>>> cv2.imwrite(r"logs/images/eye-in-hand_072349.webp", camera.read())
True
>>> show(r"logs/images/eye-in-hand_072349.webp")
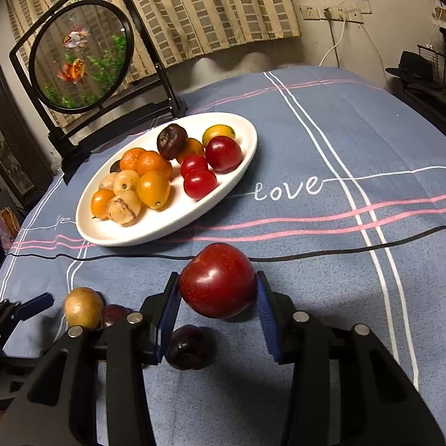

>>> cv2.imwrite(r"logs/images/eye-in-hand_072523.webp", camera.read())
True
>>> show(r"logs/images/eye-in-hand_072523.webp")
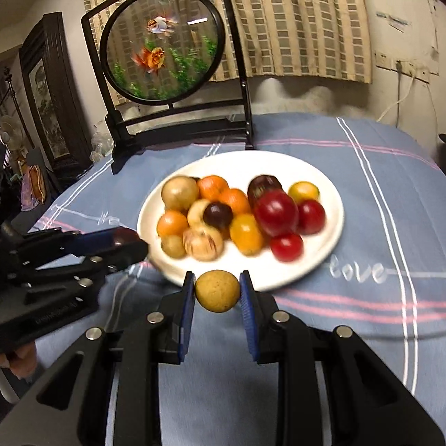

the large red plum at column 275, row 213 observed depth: 181 millimeters
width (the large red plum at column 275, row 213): 40 millimeters
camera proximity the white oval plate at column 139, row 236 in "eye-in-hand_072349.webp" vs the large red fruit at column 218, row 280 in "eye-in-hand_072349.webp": The large red fruit
